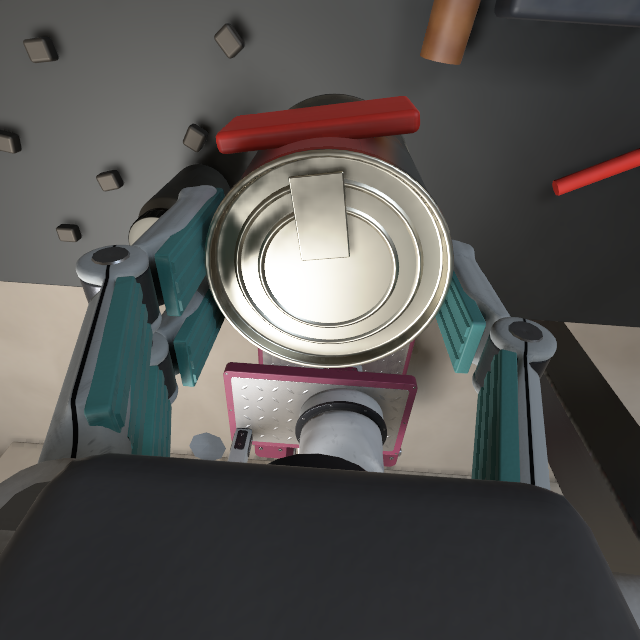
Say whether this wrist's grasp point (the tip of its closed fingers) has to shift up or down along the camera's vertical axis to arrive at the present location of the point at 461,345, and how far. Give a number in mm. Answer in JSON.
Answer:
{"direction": "down", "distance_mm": 21}

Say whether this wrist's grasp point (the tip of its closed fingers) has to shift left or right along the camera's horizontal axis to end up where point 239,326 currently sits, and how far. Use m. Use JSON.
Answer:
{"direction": "left", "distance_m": 0.028}

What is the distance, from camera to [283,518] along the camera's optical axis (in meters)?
0.021

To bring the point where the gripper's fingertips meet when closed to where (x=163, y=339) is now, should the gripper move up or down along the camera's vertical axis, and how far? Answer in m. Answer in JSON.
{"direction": "down", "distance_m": 0.019}

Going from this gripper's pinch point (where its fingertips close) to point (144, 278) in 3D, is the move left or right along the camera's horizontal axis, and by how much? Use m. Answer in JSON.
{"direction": "left", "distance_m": 0.042}

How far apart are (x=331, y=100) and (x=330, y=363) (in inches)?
4.05

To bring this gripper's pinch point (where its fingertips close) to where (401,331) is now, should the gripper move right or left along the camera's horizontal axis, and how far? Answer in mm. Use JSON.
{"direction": "right", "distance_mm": 24}

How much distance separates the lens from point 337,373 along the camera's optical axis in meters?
0.724

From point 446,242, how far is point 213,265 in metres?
0.066

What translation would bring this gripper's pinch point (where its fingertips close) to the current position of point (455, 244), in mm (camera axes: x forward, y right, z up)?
(0, 42, 11)

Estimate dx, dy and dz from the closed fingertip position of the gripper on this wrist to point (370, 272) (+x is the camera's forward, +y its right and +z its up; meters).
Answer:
(-0.013, 0.013, 0.000)

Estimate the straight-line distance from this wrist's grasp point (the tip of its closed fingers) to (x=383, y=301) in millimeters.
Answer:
21

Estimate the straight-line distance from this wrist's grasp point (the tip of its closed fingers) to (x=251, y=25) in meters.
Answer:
0.427

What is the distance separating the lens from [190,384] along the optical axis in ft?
0.389

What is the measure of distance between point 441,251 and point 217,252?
65mm

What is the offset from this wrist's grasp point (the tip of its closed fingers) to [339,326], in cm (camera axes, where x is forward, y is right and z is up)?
(-0.1, 0.4, -1.6)

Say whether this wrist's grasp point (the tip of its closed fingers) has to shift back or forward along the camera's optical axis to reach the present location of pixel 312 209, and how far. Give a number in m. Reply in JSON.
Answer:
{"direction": "back", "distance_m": 0.026}

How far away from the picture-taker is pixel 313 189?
0.103 m

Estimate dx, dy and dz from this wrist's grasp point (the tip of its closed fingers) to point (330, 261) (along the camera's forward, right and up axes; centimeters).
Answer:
(-1.4, 0.1, 0.3)

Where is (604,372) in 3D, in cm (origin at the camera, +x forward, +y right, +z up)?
(170.4, 120.7, -22.3)
